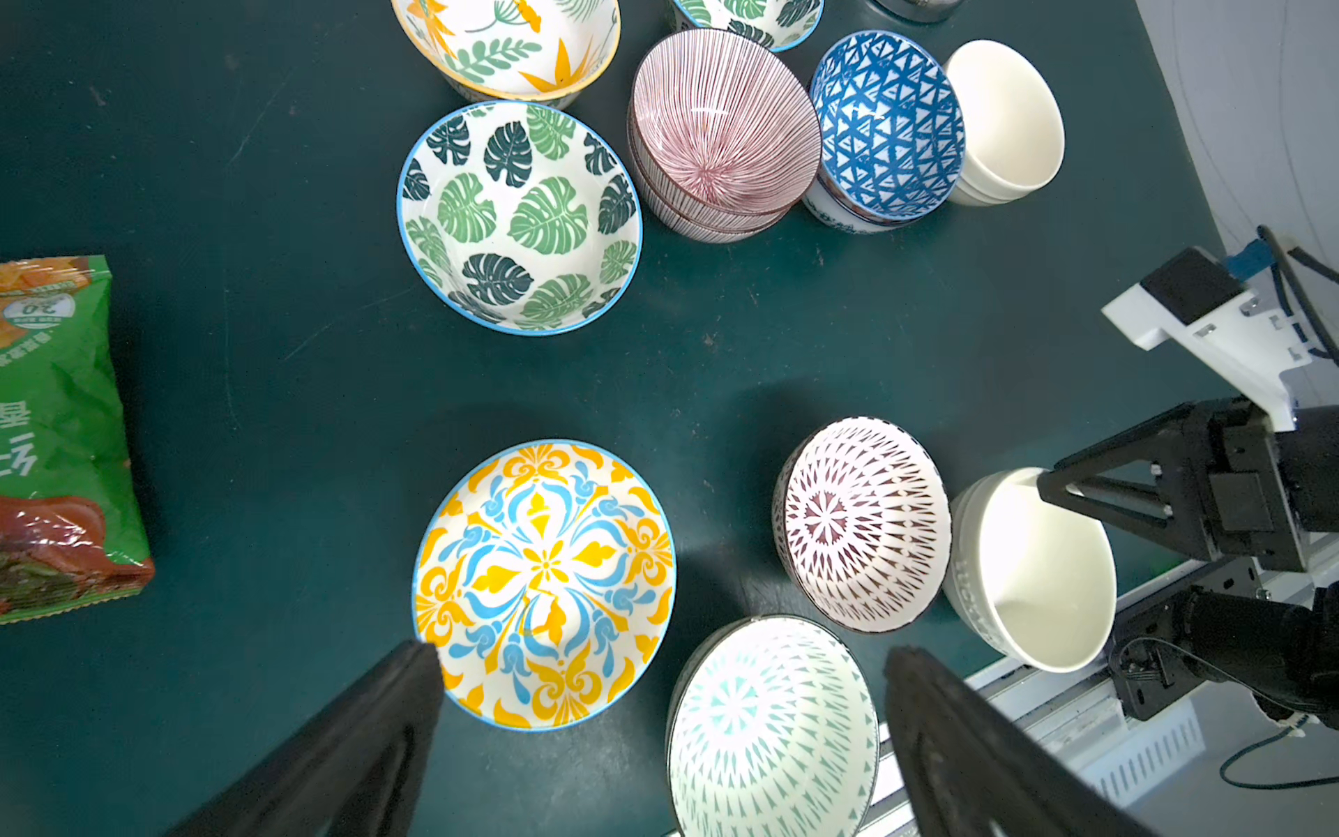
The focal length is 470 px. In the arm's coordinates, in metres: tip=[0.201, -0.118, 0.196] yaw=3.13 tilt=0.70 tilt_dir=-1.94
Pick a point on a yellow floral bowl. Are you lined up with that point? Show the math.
Yellow floral bowl: at (542, 584)
Spot straight below the gripper: (572, 561)
Gap right in the image ≈ -0.016 m
Gap up in the image ≈ -0.011 m
Image right, in the arm's axes = (cos(yaw), sin(yaw)) = (cos(3.13), sin(3.13)) = (-1.000, 0.012)
Image up, in the arm's axes = (-sin(yaw), cos(yaw)) = (-0.012, -1.000)
Move = gap right × image right + gap up × image up = -0.016 × (-1.000, 0.012) + (-0.011) × (-0.012, -1.000) = (0.016, 0.011) m
Goal = tip + move = (0.201, -0.118) + (0.016, 0.011) = (0.217, -0.107) m
Distance to move = √(0.016² + 0.011²) = 0.019 m
Lined up (within 0.02 m)? 0.019 < 0.02, so yes
